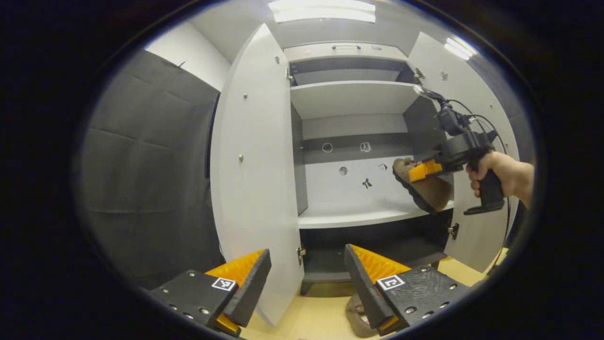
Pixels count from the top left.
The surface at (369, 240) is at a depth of 53.0 cm.
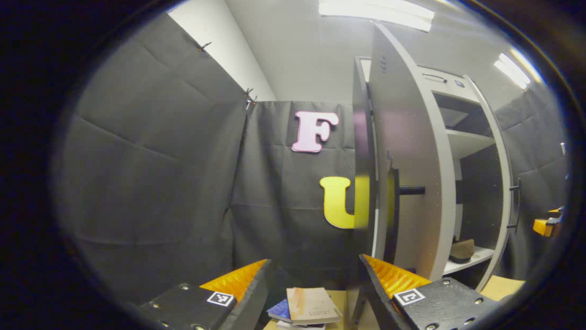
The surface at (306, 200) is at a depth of 94.1 cm.
